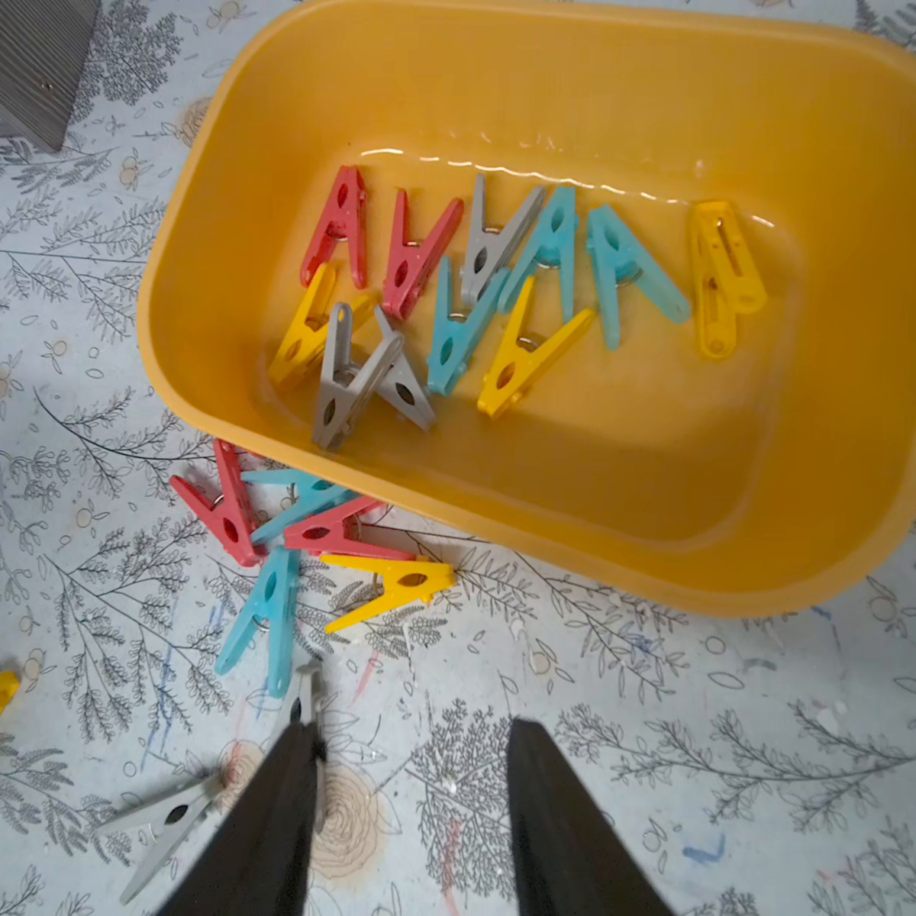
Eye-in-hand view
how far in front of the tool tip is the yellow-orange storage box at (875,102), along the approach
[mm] That'd be 118 millimeters.
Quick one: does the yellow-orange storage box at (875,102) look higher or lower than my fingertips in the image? The yellow-orange storage box at (875,102) is higher in the image.
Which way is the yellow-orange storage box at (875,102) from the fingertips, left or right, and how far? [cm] For the yellow-orange storage box at (875,102): 13.6 centimeters to the right.
